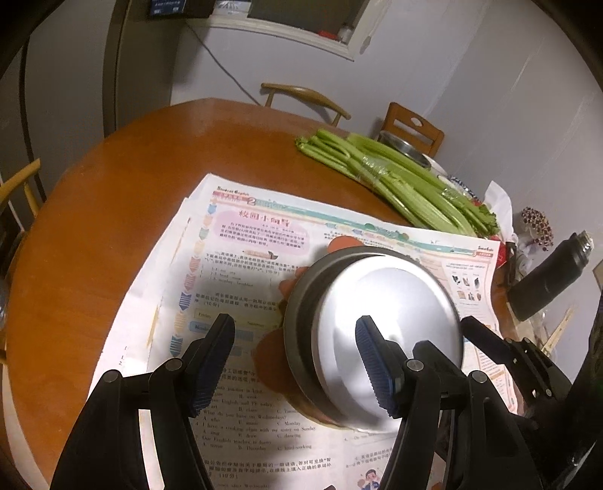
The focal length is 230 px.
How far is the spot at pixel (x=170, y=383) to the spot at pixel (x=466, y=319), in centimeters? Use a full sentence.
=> The 3D distance between the spot at pixel (x=170, y=383) and the spot at pixel (x=466, y=319) comes to 20.3 cm.
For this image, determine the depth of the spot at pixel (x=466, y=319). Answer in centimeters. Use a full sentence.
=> The distance from the camera to the spot at pixel (x=466, y=319) is 15.0 cm.
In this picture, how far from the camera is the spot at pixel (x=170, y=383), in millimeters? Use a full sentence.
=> The z-distance from the camera to the spot at pixel (x=170, y=383) is 63 mm.
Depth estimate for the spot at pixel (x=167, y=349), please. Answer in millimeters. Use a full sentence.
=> In this image, the depth of the spot at pixel (x=167, y=349) is roughly 149 mm.
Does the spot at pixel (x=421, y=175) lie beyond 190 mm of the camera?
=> Yes.
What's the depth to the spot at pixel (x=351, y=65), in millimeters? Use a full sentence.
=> The distance from the camera to the spot at pixel (x=351, y=65) is 915 mm.
